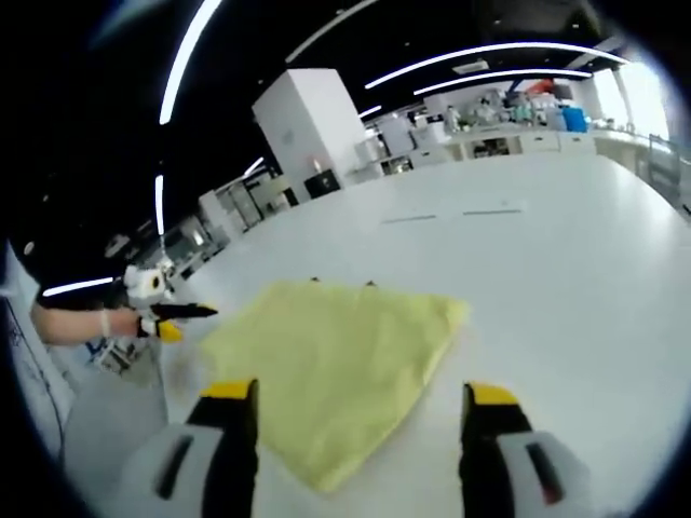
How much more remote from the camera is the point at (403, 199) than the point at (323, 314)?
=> about 312 mm
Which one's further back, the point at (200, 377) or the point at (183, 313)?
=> the point at (183, 313)
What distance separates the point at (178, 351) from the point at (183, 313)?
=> about 133 mm
